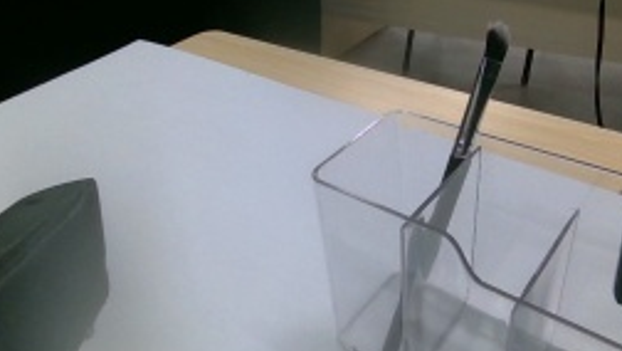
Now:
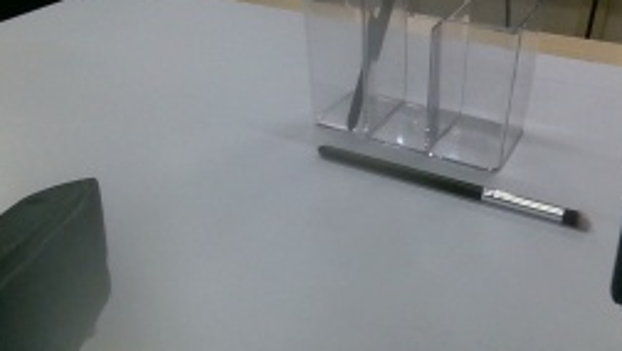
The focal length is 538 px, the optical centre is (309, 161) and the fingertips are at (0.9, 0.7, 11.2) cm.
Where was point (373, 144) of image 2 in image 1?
out of view
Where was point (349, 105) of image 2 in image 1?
[388, 316]
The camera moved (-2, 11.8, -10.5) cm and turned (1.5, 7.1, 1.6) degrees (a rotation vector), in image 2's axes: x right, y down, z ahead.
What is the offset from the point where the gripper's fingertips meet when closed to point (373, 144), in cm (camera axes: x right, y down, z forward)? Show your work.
Match in image 1: out of view, so can't triangulate
Estimated depth ~ 33.9 cm
Right of the camera = (x - centre x) * depth / focal length = (373 - 309) * 33.9 / 538 = 4.0 cm
Down from the camera = (y - centre y) * depth / focal length = (144 - 161) * 33.9 / 538 = -1.1 cm
From the fingertips = (right, down, depth) - fingertips = (4.0, -1.1, 33.9) - (0.9, 0.7, 11.2) = (3.1, -1.8, 22.7) cm
If I closed now, would that point be between the fingertips? no
